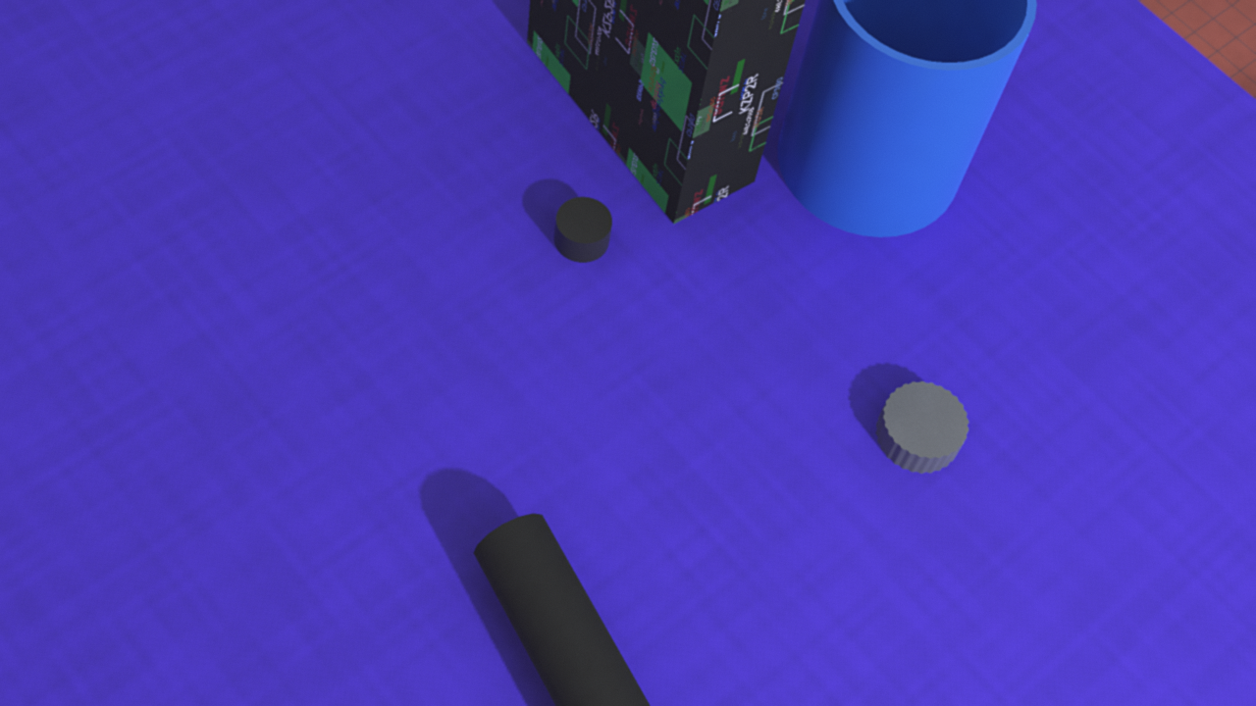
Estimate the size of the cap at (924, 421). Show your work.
Physical size ~ 3.1 cm
Opposite edges: (899, 465), (944, 389)
Size in the image = sqrt((944 - 899)**2 + (465 - 389)**2) = 88 px
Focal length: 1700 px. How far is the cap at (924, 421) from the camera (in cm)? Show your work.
Distance = focal length * physical size / size in the image = 1700 * 3.1 / 88 = 59.9 cm
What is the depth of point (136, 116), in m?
0.611
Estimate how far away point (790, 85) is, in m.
0.649
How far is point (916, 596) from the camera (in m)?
0.547
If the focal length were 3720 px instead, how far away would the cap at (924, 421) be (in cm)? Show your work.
Distance = focal length * physical size / size in the image = 3720 * 3.1 / 88 = 131.0 cm
